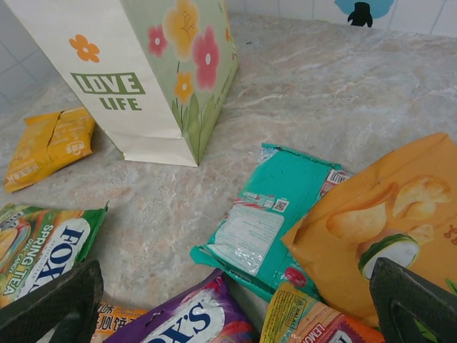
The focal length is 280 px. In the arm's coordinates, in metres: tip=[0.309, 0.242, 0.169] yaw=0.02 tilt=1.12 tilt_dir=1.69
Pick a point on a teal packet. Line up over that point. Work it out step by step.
Teal packet: pixel (289, 179)
Going straight down, the gripper lands at: (272, 329)
Gap right in the picture ~ 0.026 m
Gap up in the picture ~ 0.129 m
Picture right, in the arm's axes = (cos(yaw), sin(yaw)) = (cos(0.02), sin(0.02)) = (1.000, 0.020)
Picture up, in the arm's axes = (-sin(yaw), cos(yaw)) = (-0.020, 1.000)
Move = gap right * picture right + gap up * picture up = 0.026 * (1.000, 0.020) + 0.129 * (-0.020, 1.000) = (0.023, 0.130) m
Target = tip + move = (0.309, 0.242) + (0.023, 0.130) = (0.332, 0.372) m
Distance to move = sqrt(0.023**2 + 0.130**2) = 0.132 m
Lined up before moving (within 0.02 m)? 0.132 >= 0.02, so no
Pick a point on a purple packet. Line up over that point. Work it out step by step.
Purple packet: pixel (202, 314)
Going straight down, the gripper lands at: (272, 329)
Gap right in the picture ~ -0.052 m
Gap up in the picture ~ 0.012 m
Picture right, in the arm's axes = (cos(yaw), sin(yaw)) = (cos(0.02), sin(0.02)) = (1.000, 0.020)
Picture up, in the arm's axes = (-sin(yaw), cos(yaw)) = (-0.020, 1.000)
Move = gap right * picture right + gap up * picture up = -0.052 * (1.000, 0.020) + 0.012 * (-0.020, 1.000) = (-0.052, 0.011) m
Target = tip + move = (0.309, 0.242) + (-0.052, 0.011) = (0.257, 0.253) m
Distance to move = sqrt((-0.052)**2 + 0.011**2) = 0.053 m
Lined up before moving (within 0.02 m)? 0.053 >= 0.02, so no
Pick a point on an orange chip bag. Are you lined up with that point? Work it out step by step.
Orange chip bag: pixel (54, 141)
Going straight down, the gripper lands at: (272, 329)
Gap right in the picture ~ -0.281 m
Gap up in the picture ~ 0.236 m
Picture right, in the arm's axes = (cos(yaw), sin(yaw)) = (cos(0.02), sin(0.02)) = (1.000, 0.020)
Picture up, in the arm's axes = (-sin(yaw), cos(yaw)) = (-0.020, 1.000)
Move = gap right * picture right + gap up * picture up = -0.281 * (1.000, 0.020) + 0.236 * (-0.020, 1.000) = (-0.286, 0.230) m
Target = tip + move = (0.309, 0.242) + (-0.286, 0.230) = (0.023, 0.472) m
Distance to move = sqrt((-0.286)**2 + 0.230**2) = 0.367 m
Lined up (within 0.02 m)? 0.367 >= 0.02, so no
